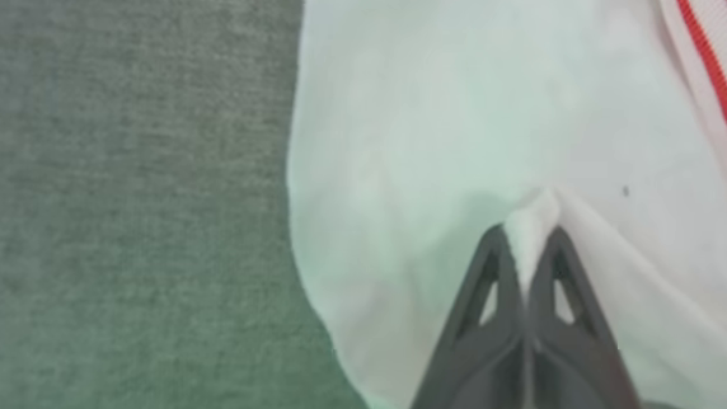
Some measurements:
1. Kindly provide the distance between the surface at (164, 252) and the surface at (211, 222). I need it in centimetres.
0.8 centimetres
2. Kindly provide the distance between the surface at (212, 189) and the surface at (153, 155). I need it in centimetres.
1.1 centimetres
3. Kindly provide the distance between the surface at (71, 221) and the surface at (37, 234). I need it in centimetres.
0.5 centimetres
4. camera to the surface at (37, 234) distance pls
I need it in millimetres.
113 millimetres
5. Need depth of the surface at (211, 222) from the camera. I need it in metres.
0.114 metres
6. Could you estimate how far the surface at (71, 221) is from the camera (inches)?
4.5 inches
